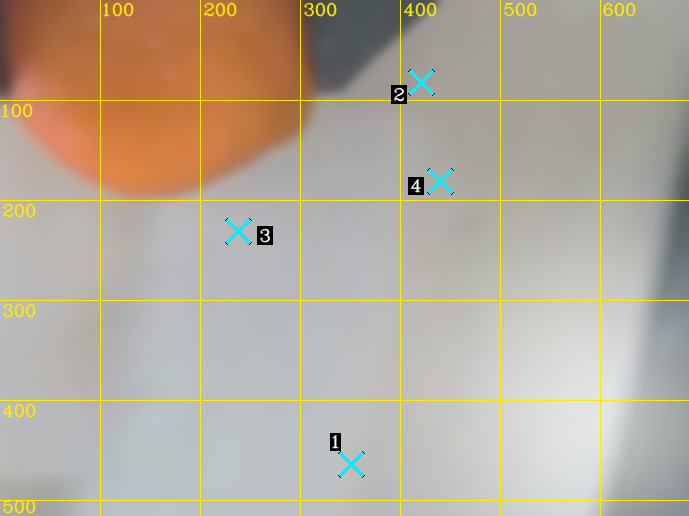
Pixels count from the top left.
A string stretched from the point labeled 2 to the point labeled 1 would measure 0.07 m.
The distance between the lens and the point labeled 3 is 0.13 m.
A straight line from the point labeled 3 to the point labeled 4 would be 0.04 m long.
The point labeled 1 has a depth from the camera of 0.15 m.
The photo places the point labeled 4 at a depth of 0.14 m.
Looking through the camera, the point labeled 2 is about 0.13 m away.
